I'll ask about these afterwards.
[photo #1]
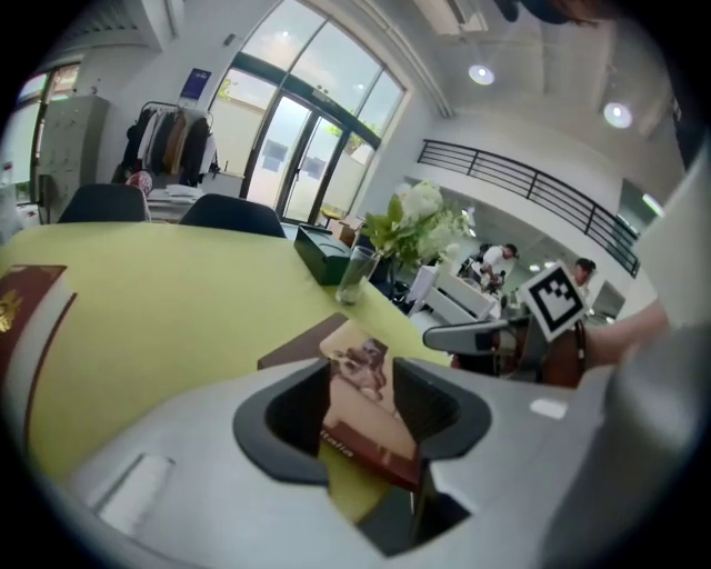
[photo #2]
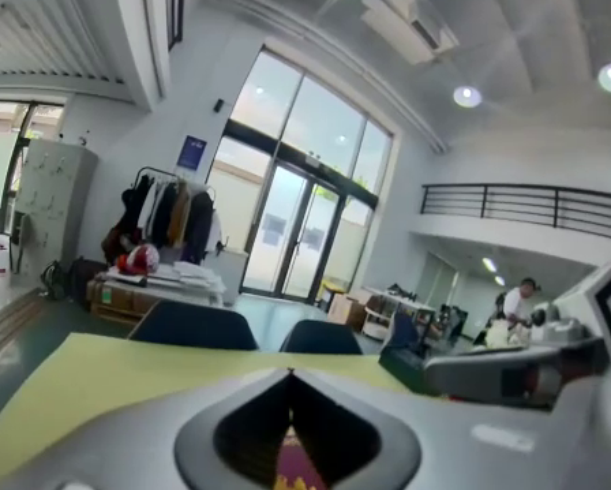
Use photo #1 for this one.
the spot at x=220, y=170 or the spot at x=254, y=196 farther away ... The spot at x=254, y=196
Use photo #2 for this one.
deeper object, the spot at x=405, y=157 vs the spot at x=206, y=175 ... The spot at x=405, y=157
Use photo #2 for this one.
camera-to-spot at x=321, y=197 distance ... 4.0 meters
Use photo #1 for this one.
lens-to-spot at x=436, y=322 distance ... 1.1 meters
